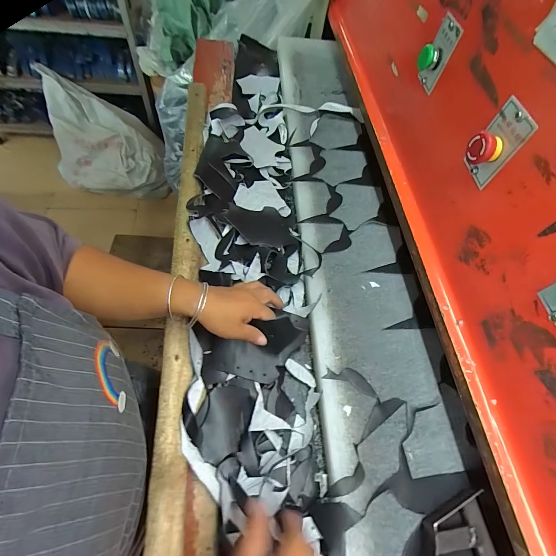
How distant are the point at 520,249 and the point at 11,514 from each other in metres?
0.485

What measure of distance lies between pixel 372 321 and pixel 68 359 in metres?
0.423

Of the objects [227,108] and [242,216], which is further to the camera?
[227,108]

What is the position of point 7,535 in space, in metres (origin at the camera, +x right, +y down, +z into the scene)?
(-0.143, 0.136, 0.162)

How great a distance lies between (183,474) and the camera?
0.368 metres

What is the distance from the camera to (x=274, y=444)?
1.392 feet

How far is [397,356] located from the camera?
0.485 metres

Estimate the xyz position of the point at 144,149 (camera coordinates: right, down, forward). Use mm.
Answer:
(-659, -634, 1517)

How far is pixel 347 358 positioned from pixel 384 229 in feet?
0.915

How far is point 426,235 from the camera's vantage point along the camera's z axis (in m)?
0.509

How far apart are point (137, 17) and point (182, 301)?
1542 millimetres

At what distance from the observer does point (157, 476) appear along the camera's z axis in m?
0.357

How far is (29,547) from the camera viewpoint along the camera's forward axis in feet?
0.566

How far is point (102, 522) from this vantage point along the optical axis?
220 mm

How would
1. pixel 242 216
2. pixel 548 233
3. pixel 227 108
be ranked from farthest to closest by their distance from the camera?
pixel 227 108, pixel 242 216, pixel 548 233

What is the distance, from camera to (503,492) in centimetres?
35.4

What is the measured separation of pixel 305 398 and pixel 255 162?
495 mm

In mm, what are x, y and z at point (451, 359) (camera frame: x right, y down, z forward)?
(244, 114, 434)

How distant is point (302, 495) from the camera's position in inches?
15.89

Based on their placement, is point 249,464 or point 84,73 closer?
point 249,464

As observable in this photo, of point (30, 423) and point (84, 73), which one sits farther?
point (84, 73)

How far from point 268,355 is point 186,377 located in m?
0.123

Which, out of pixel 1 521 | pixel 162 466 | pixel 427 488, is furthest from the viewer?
pixel 427 488
